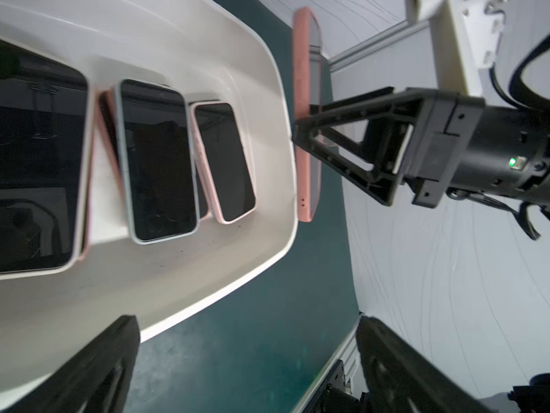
the pink phone at 306,26 camera distance (millimeters): 149
wrist frame vert delta from the tool axis to the pink phone at 306,26 (millimeters; use signs: + is up): +114
the pink phone at 306,26 side-to-side offset relative to the gripper (millimeters; count right as positive): +37
the pink-cased phone at 205,175 forward separation from fingertips along the tool axis (millimeters): 201
left or right from the jaws to the pink-cased phone at 205,175: left
